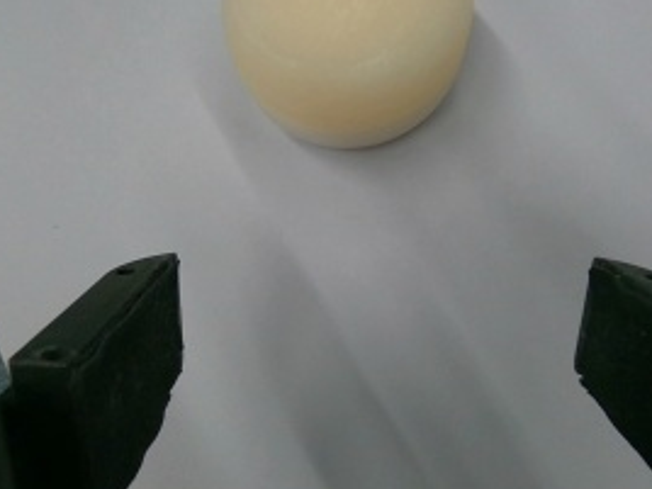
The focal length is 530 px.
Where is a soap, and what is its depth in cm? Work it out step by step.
Pixel: (349, 20)
Endpoints: (229, 49), (465, 49)
Size in pixels = 465 − 229 = 236 px
Actual size ≈ 5.8 cm
Depth = focal length × actual size / size in pixels = 530 × 5.8 / 236 = 13.0 cm
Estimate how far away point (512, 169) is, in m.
0.151
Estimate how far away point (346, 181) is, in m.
0.154
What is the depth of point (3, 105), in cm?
17.0
